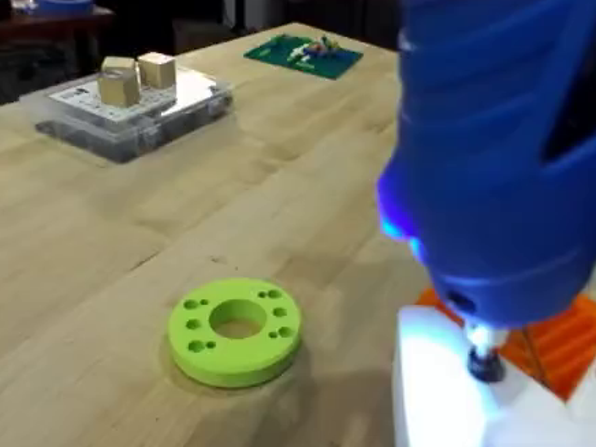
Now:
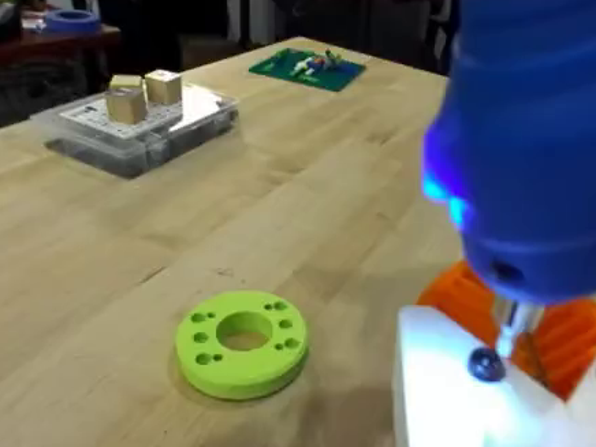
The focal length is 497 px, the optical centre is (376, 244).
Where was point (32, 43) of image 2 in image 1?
[21, 23]
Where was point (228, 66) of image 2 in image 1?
[223, 50]
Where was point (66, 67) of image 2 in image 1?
[57, 50]
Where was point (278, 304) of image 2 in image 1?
[272, 292]
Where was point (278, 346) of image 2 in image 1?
[271, 334]
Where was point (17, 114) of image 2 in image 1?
[6, 95]
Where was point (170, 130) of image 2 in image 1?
[163, 114]
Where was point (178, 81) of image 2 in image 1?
[172, 64]
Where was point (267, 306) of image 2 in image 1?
[261, 294]
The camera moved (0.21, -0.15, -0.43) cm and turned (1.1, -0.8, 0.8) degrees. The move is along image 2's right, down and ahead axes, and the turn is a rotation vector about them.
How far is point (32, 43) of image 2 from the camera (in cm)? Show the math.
Match in image 1: (21, 23)
Lens distortion: small
Without the rotation = (21, 23) rotated by (-1.1, 0.8, -0.8) degrees = (31, 41)
Disparity in y = 41 - 43 = -2 px, too small to triangulate
Estimated depth ~ 115.5 cm
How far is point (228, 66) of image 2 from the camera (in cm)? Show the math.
Match in image 1: (223, 50)
Lens distortion: small
Without the rotation = (223, 50) rotated by (-1.1, 0.8, -0.8) degrees = (229, 64)
Disparity in y = 64 - 66 = -2 px, too small to triangulate
Estimated depth ~ 84.4 cm
